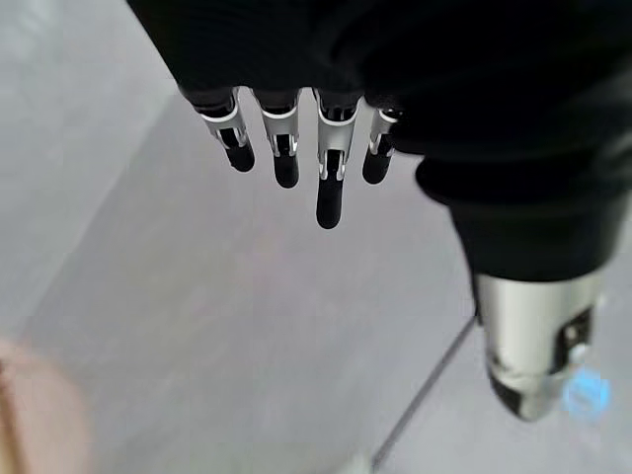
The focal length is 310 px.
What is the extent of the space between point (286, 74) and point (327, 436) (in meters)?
0.556

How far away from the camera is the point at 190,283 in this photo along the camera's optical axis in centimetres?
74.2

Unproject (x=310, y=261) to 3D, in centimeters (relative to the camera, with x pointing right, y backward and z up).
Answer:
(-2.7, -65.5, -1.4)

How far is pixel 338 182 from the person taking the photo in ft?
0.574

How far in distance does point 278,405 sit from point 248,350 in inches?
4.97

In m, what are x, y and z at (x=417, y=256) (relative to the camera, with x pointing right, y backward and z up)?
(0.176, -0.575, -0.003)

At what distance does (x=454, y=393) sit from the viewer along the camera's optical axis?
469mm

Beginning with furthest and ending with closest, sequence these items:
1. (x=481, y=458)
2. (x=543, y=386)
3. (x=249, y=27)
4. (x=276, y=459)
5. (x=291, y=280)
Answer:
(x=291, y=280), (x=276, y=459), (x=481, y=458), (x=543, y=386), (x=249, y=27)

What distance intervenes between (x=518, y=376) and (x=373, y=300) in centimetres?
49.2

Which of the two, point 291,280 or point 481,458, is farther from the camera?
point 291,280

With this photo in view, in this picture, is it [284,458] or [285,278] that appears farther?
[285,278]

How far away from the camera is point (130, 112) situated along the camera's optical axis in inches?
29.63

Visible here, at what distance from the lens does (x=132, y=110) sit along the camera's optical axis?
2.468 feet

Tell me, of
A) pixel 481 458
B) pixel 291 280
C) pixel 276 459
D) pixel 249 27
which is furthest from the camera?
pixel 291 280

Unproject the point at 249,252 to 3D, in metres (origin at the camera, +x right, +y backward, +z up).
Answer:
(-0.173, -0.719, 0.006)

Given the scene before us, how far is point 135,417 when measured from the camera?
659 mm

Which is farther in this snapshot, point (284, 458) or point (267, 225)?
point (267, 225)

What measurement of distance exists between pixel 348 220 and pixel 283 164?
49.2cm

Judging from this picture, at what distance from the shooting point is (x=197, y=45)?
6.3cm

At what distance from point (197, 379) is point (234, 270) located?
24.2 cm

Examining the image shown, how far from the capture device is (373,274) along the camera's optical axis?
59.3 centimetres

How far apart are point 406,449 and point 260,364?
295 millimetres

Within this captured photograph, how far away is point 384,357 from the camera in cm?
52.5
